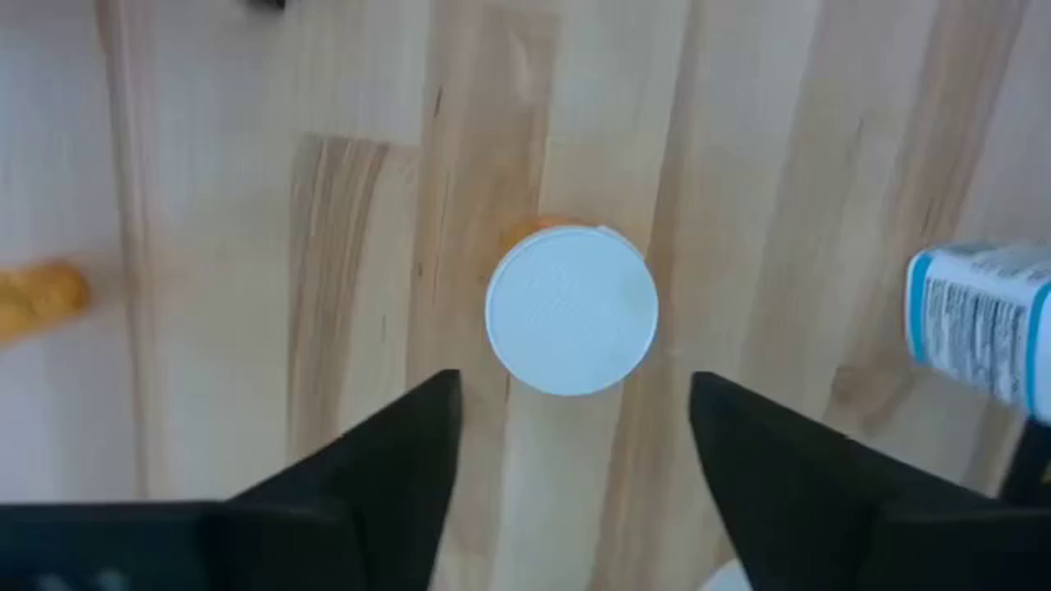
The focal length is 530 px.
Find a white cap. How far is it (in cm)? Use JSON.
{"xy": [570, 297], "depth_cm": 13.6}
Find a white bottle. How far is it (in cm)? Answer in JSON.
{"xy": [979, 284], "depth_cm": 17.6}
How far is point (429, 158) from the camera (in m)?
0.18
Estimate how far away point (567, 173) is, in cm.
18.7
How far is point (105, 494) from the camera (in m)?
0.20
